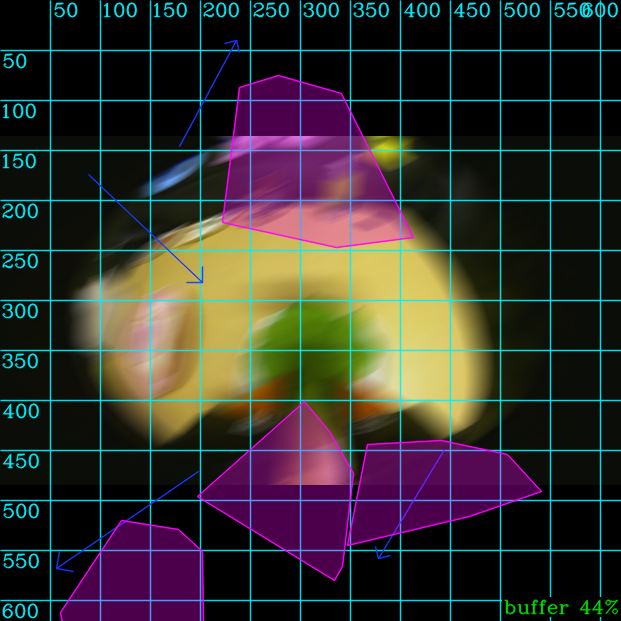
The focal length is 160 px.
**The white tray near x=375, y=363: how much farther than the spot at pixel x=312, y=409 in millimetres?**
28 millimeters

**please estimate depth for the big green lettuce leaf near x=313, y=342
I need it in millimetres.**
161 millimeters

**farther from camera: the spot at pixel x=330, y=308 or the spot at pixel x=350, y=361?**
the spot at pixel x=330, y=308

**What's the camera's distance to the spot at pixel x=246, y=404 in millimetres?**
85 millimeters

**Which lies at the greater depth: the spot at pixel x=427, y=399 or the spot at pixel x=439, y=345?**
the spot at pixel x=439, y=345

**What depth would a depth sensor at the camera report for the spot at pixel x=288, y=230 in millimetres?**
301 millimeters

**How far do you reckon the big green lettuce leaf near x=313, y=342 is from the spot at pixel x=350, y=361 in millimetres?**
43 millimeters

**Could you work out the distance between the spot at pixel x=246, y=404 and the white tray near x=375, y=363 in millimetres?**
134 millimeters

